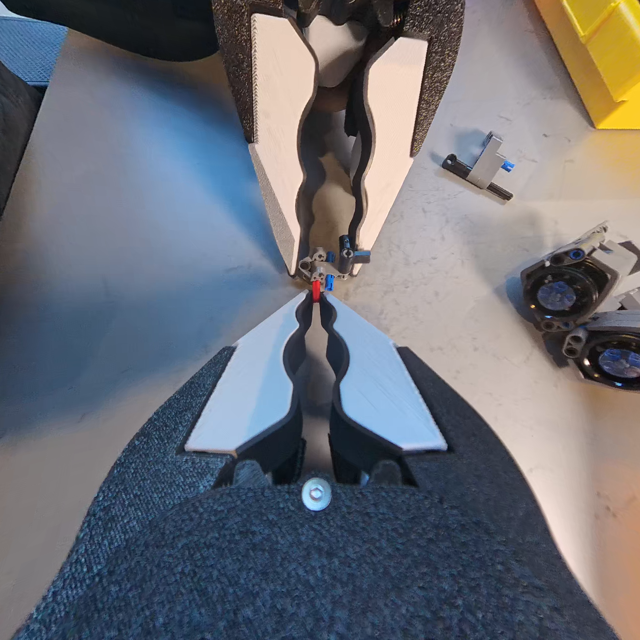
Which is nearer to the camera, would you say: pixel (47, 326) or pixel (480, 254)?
Pixel (47, 326).
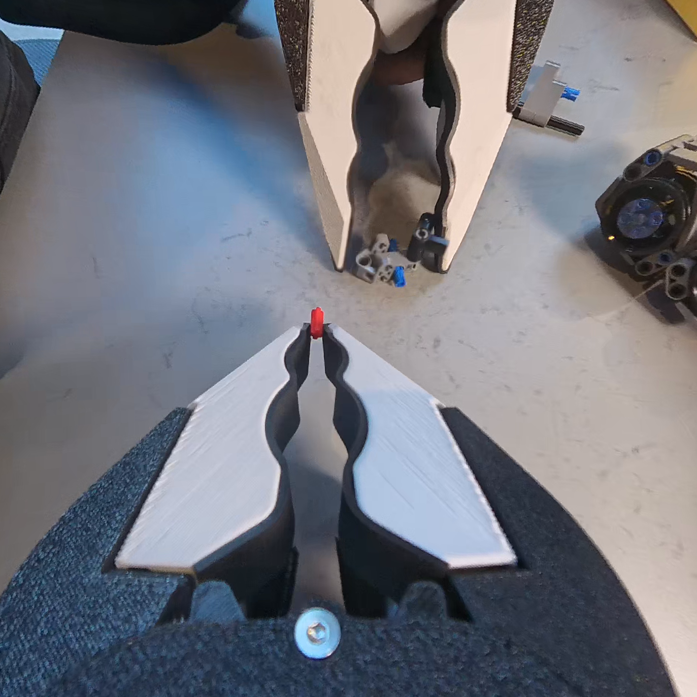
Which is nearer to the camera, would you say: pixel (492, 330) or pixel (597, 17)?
Pixel (492, 330).
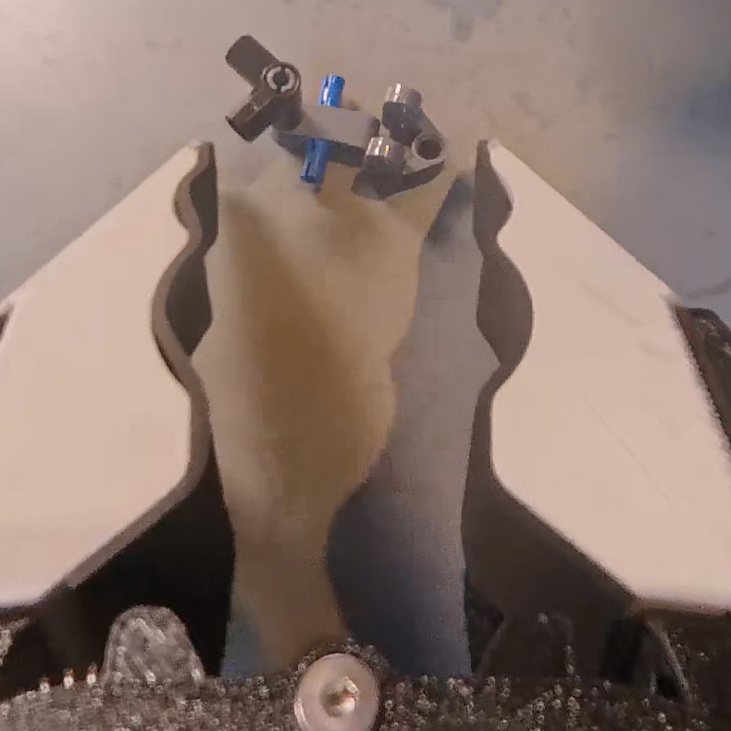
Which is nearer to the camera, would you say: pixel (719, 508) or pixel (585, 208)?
Pixel (719, 508).
